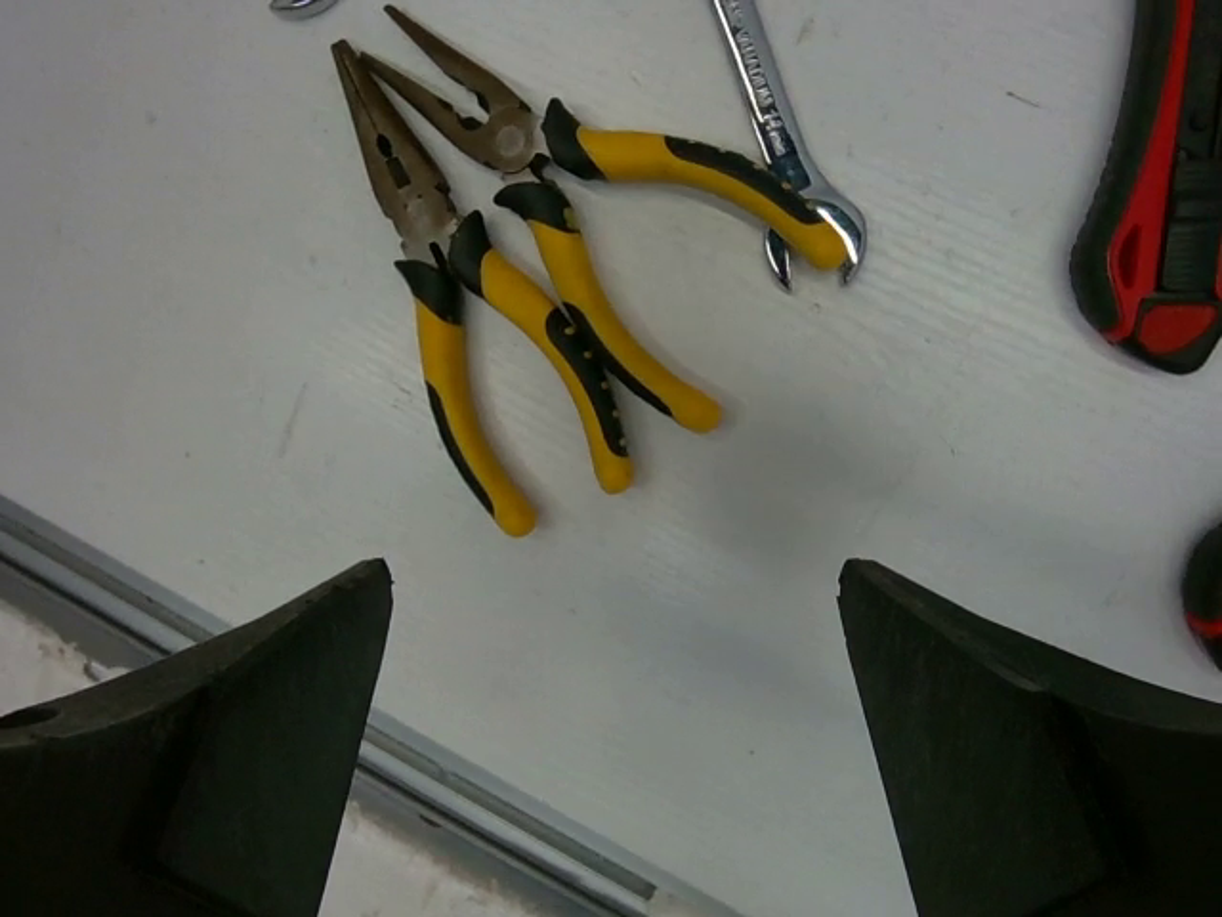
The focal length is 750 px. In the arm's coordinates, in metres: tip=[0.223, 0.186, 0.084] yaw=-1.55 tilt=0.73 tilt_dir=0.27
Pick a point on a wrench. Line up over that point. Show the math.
Wrench: pixel (774, 106)
Spot straight below the gripper: (678, 496)
Offset right in the image ≈ 0.028 m
Offset up in the image ≈ 0.115 m
Image right, in the arm's axes = (cos(yaw), sin(yaw)) = (cos(-1.55), sin(-1.55)) = (0.021, -1.000)
Image up, in the arm's axes = (-sin(yaw), cos(yaw)) = (1.000, 0.021)
Move = offset right × image right + offset up × image up = 0.028 × (0.021, -1.000) + 0.115 × (1.000, 0.021) = (0.116, -0.026) m
New position = tip + move = (0.223, 0.186) + (0.116, -0.026) = (0.339, 0.160) m
Length of the move = √(0.116² + (-0.026)²) = 0.119 m
Lined up to begin with (within 0.02 m)? 0.119 ≥ 0.02, so no
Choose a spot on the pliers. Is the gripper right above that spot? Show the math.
Pliers: pixel (518, 287)
Spot straight below the gripper: (678, 496)
Offset right in the image ≈ -0.047 m
Offset up in the image ≈ 0.066 m
Image right, in the arm's axes = (cos(yaw), sin(yaw)) = (cos(-1.55), sin(-1.55)) = (0.021, -1.000)
Image up, in the arm's axes = (-sin(yaw), cos(yaw)) = (1.000, 0.021)
Move = offset right × image right + offset up × image up = -0.047 × (0.021, -1.000) + 0.066 × (1.000, 0.021) = (0.065, 0.048) m
New position = tip + move = (0.223, 0.186) + (0.065, 0.048) = (0.288, 0.234) m
Length of the move = √(0.065² + 0.048²) = 0.081 m
Lined up (within 0.02 m)? 0.081 ≥ 0.02, so no
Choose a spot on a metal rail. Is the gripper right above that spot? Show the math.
Metal rail: pixel (161, 606)
Spot straight below the gripper: (678, 496)
Offset right in the image ≈ -0.207 m
Offset up in the image ≈ -0.052 m
Image right, in the arm's axes = (cos(yaw), sin(yaw)) = (cos(-1.55), sin(-1.55)) = (0.021, -1.000)
Image up, in the arm's axes = (-sin(yaw), cos(yaw)) = (1.000, 0.021)
Move = offset right × image right + offset up × image up = -0.207 × (0.021, -1.000) + (-0.052) × (1.000, 0.021) = (-0.056, 0.206) m
New position = tip + move = (0.223, 0.186) + (-0.056, 0.206) = (0.167, 0.392) m
Length of the move = √((-0.056)² + 0.206²) = 0.213 m
Lined up (within 0.02 m)? 0.213 ≥ 0.02, so no
